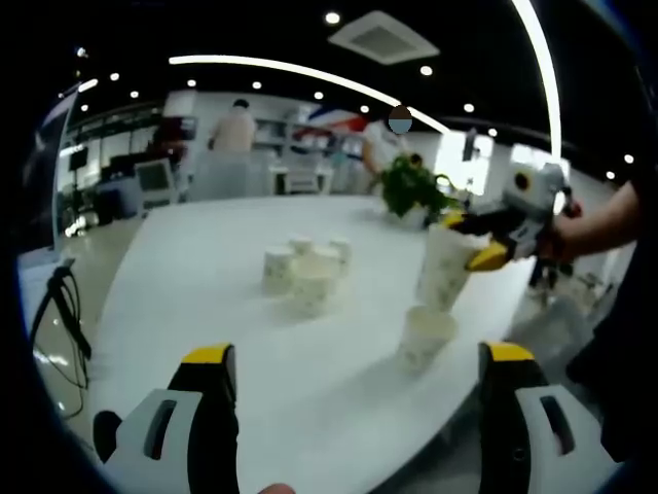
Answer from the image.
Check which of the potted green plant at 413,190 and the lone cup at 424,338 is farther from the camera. the potted green plant
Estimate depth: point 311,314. ~0.358 m
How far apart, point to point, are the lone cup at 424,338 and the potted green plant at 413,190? ~0.705 m
